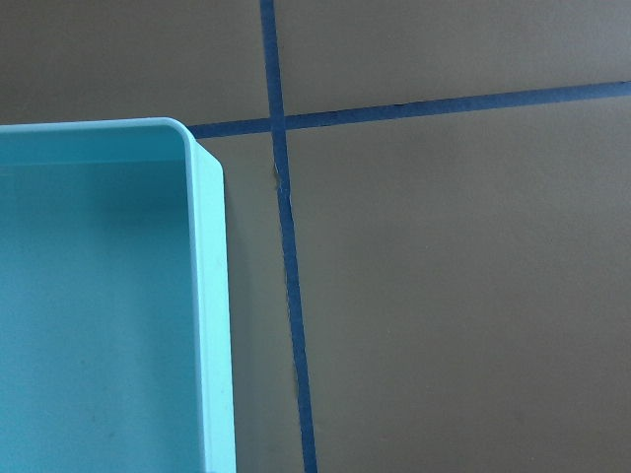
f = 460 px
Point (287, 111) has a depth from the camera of 33.8 centimetres.
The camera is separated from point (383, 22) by 33.1 centimetres.
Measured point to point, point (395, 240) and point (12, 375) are 31.4 centimetres apart.
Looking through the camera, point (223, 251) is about 33.4 centimetres away.
